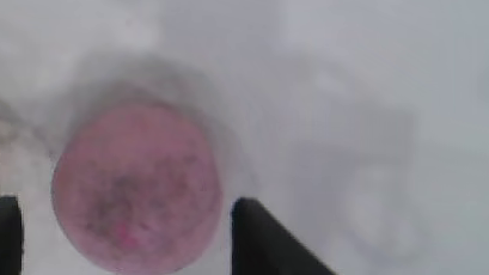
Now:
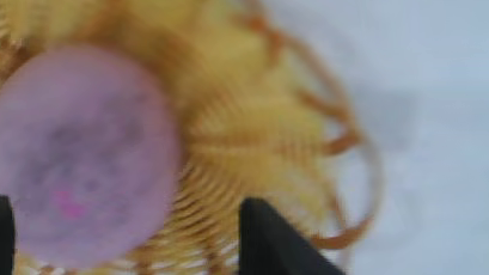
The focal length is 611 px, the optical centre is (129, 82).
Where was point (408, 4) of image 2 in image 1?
out of view
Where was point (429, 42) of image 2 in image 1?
[12, 67]
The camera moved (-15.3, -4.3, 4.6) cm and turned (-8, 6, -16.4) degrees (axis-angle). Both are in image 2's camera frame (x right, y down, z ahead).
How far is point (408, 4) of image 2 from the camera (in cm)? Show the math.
In image 1: out of view, so can't triangulate
Estimated depth: about 18.4 cm
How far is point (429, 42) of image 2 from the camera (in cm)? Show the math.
In image 1: (12, 67)
Lens distortion: small
Without the rotation = (12, 67) rotated by (8, -6, 16.4) degrees = (-36, -63)
Shift in x = -36 - 429 = -465 px
Pixels from centre = -36 - 129 = -165 px
Depth = (focal length * move right - pixels from centre * move ahead) / shift = (611 * (-15.3) - (-165) * 4.6) / (-465) = (-9348.3 - (-759)) / (-465) = -8589.3 / (-465) = 18.5 cm
